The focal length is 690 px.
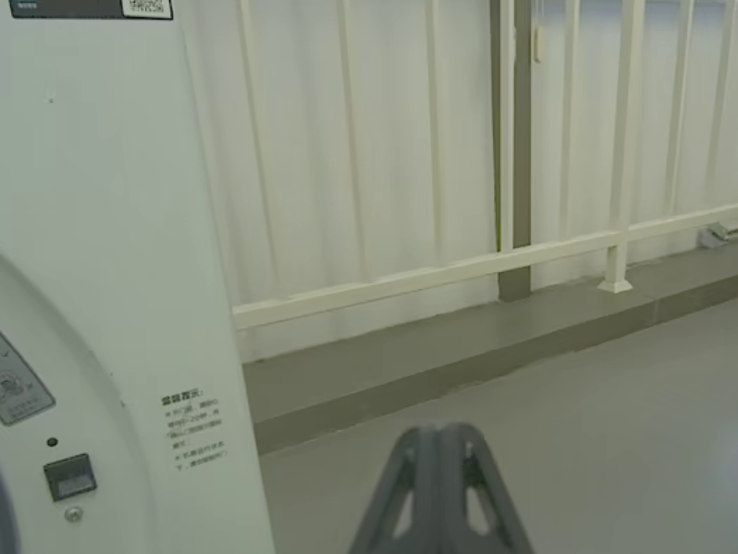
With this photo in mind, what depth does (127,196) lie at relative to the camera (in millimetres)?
344

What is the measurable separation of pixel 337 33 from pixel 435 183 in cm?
33.9

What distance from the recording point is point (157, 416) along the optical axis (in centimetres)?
37.3

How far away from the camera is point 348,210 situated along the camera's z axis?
138.8 centimetres

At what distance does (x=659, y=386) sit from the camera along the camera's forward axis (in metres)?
1.368

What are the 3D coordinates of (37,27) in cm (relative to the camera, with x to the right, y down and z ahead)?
(-13.7, -10.3, 31.7)

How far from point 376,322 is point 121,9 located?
131.3cm

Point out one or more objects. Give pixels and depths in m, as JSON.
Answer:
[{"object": "white railing", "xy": [545, 44], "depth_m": 1.497}]

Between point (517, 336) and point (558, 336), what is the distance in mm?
97

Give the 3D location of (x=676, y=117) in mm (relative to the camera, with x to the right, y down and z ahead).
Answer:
(755, -391, 1670)

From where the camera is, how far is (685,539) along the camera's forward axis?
922mm

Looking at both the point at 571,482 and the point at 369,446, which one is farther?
the point at 369,446

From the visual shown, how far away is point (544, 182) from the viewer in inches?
62.90

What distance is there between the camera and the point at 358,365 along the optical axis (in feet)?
4.809

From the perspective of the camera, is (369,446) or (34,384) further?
(369,446)

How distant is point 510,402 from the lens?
1.366 metres

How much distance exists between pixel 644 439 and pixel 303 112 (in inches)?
33.20

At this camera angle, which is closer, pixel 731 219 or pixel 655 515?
pixel 655 515
